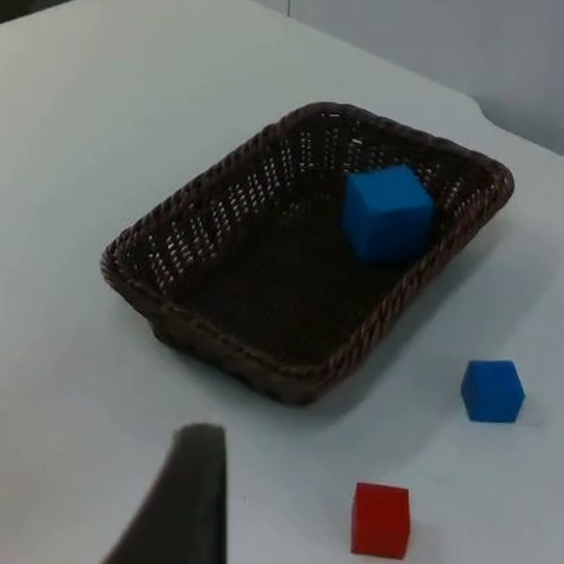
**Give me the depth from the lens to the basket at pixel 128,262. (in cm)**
59.0 cm

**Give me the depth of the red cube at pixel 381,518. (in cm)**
47.3 cm

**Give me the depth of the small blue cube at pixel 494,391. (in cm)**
54.2 cm

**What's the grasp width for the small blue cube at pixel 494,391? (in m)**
0.040 m

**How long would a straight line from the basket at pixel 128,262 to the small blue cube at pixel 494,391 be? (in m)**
0.254 m

